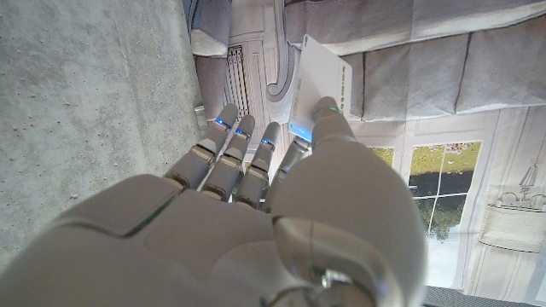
Work out how far point (97, 49) is from the camera's viewpoint. Report lengths in centimeters. -> From the lens, point (97, 49) is about 33.4cm away.
Depth reading at point (302, 37), in centimeters? -> Seen from the camera, point (302, 37) lies at a depth of 46.5cm.
Tell me the depth offset from point (66, 65) to point (239, 94). Report lengths in centimeters. -> Point (239, 94) is farther from the camera than point (66, 65) by 23.9cm.
Estimate, in the real 3D scene, the distance from point (302, 37) to point (239, 94). Report lengths in centimeters. -> Measured in 3D, the distance from point (302, 37) to point (239, 94) is 21.1cm.
